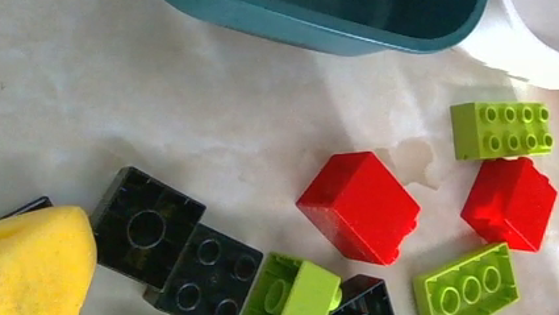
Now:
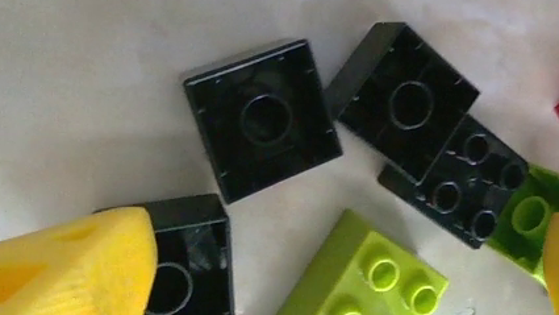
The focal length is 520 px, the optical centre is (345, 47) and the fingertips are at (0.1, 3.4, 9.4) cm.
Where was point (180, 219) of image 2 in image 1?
out of view
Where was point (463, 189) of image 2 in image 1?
[204, 286]
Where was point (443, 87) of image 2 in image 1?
[174, 209]
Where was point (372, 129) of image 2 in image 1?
[114, 255]
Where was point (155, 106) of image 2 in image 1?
out of view
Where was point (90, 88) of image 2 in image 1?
out of view
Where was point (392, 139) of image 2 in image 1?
[133, 259]
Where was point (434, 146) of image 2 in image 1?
[172, 258]
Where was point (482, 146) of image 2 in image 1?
[214, 249]
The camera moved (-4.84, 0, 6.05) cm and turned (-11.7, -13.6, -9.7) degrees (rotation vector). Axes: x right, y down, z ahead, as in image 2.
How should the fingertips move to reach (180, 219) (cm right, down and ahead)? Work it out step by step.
In image 1: out of view, so can't triangulate
Depth by eye ~ 12.3 cm
Right of the camera = (x - centre x) * depth / focal length = (180 - 345) * 12.3 / 520 = -3.9 cm
Down from the camera = (y - centre y) * depth / focal length = (219 - 47) * 12.3 / 520 = 4.1 cm
Offset = (right, down, depth) - fingertips = (-3.9, 4.1, 12.3) - (0.1, 3.4, 9.4) = (-4.0, 0.7, 2.9) cm
Would closing now pinch that exact spot? no
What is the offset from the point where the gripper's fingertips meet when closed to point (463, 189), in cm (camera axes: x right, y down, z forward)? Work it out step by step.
In image 1: (204, 286)
Lens distortion: small
Corrected for the turn = (204, 286) rotated by (11.7, 13.6, 9.7) degrees = (310, 146)
Parallax in x = 310 - 463 = -153 px
Pixels from centre = 310 - 345 = -35 px
Depth = (focal length * move right - pixels from centre * move ahead) / parallax = (520 * (-4.84) - (-35) * 6.05) / (-153) = (-2516.8 - (-211.75)) / (-153) = -2305.05 / (-153) = 15.1 cm
Right of the camera = (x - centre x) * depth / focal length = (463 - 345) * 15.1 / 520 = 3.4 cm
Down from the camera = (y - centre y) * depth / focal length = (189 - 47) * 15.1 / 520 = 4.1 cm
Offset = (right, down, depth) - fingertips = (3.4, 4.1, 15.1) - (0.1, 3.4, 9.4) = (3.3, 0.7, 5.7) cm
Would closing now pinch that exact spot? no
